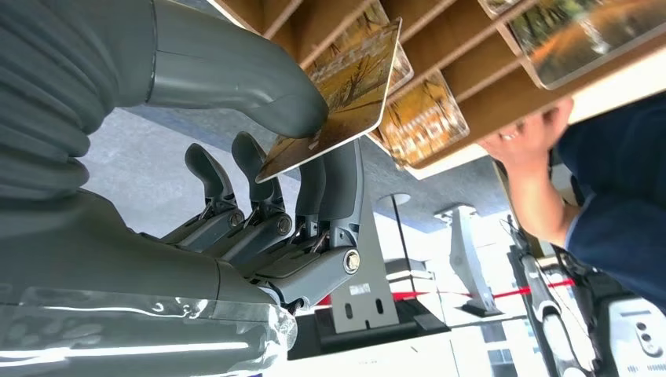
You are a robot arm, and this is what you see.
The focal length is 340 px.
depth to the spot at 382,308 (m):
1.004
